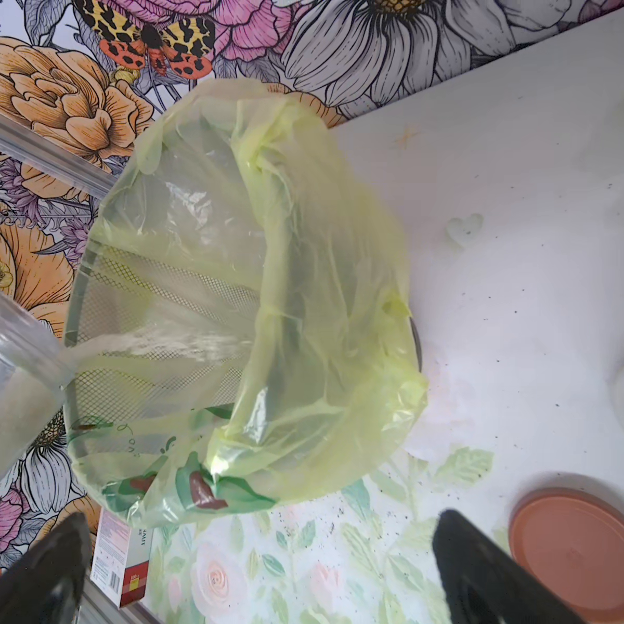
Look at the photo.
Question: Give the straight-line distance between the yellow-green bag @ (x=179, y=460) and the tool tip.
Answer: ~3.3 inches.

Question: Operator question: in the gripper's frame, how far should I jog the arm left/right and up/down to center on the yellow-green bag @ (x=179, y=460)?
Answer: 1.6 inches left; 1.6 inches down.

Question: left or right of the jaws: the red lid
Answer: Right.

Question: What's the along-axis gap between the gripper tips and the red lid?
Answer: ~4.1 inches.

